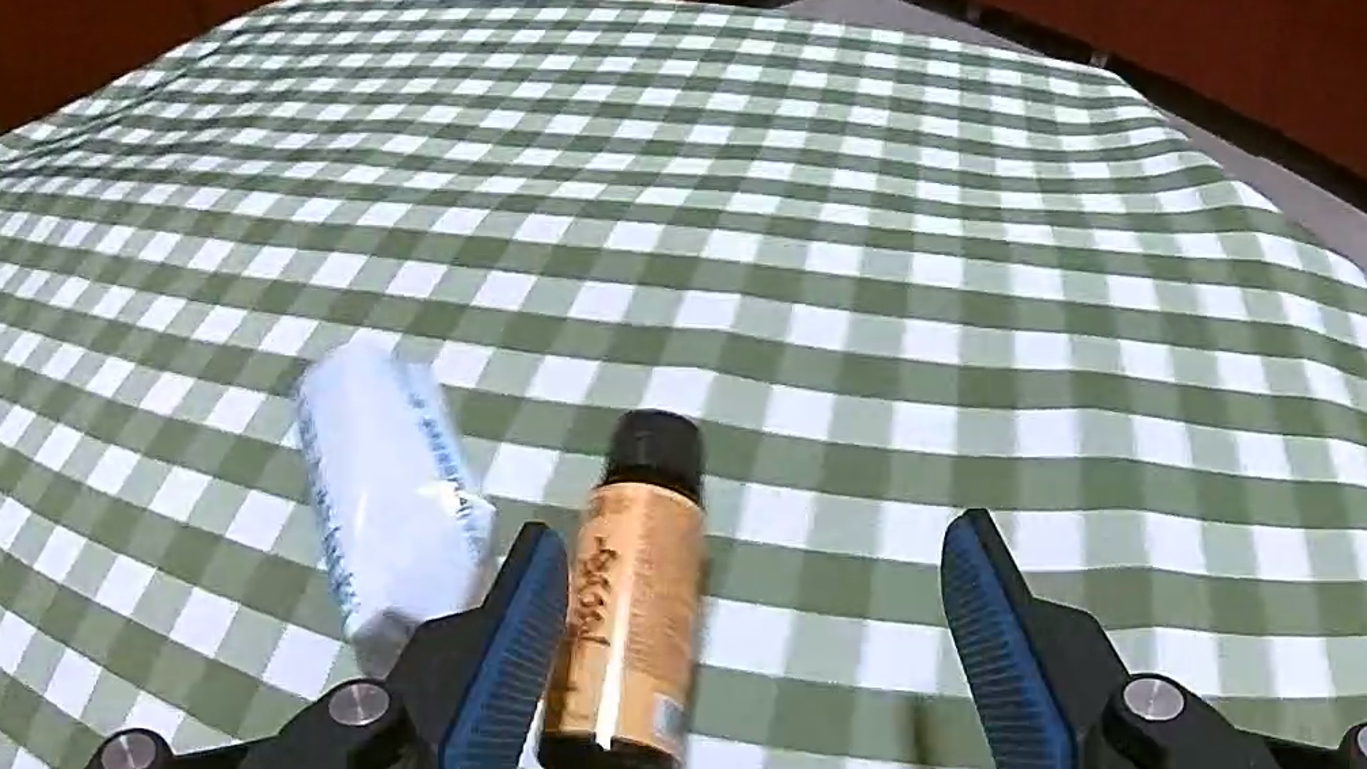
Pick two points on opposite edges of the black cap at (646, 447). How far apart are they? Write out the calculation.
True size: about 1.9 cm
Opposite edges: (610, 440), (703, 460)
Apparent size = sqrt((703 - 610)^2 + (460 - 440)^2) = 95 px
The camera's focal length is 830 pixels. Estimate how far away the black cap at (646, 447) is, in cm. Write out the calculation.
Distance = focal length * true size / apparent size = 830 * 1.9 / 95 = 16.6 cm
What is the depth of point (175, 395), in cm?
19.3
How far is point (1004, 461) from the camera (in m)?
0.18
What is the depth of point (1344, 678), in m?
0.13
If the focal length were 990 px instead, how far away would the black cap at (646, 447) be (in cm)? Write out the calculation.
Distance = focal length * true size / apparent size = 990 * 1.9 / 95 = 19.8 cm
